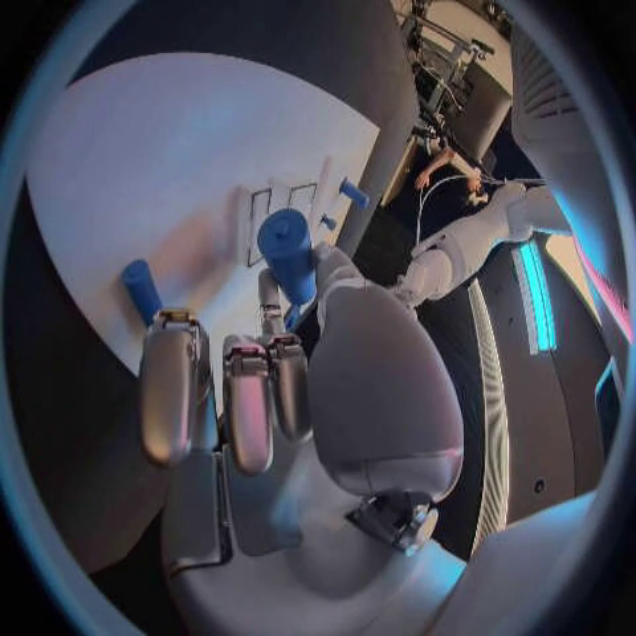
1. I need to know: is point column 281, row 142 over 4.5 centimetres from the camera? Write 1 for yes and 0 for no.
1
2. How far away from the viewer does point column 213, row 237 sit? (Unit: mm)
approximately 109 millimetres
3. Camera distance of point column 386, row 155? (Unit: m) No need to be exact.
approximately 0.35 metres
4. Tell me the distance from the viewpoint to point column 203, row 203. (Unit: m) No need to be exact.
approximately 0.09 metres
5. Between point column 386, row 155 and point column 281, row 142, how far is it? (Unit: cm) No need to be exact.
approximately 38 centimetres
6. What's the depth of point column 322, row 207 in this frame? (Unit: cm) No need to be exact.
approximately 23 centimetres
